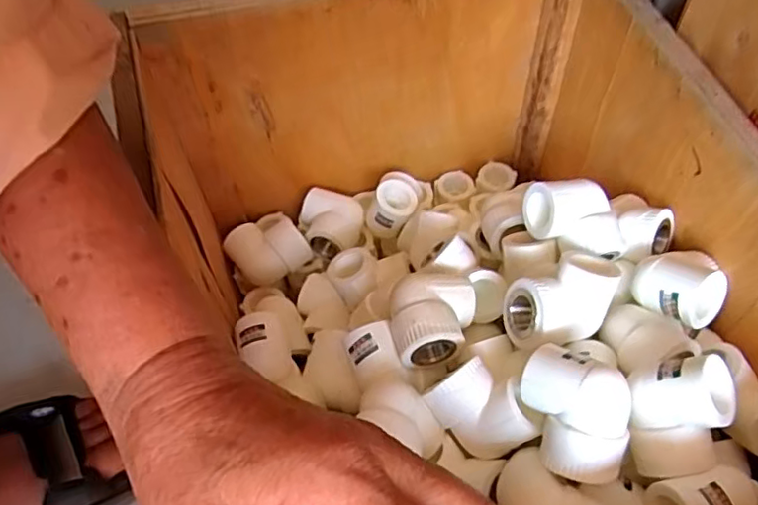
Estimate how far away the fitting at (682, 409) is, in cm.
31.4
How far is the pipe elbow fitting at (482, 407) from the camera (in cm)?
33.6
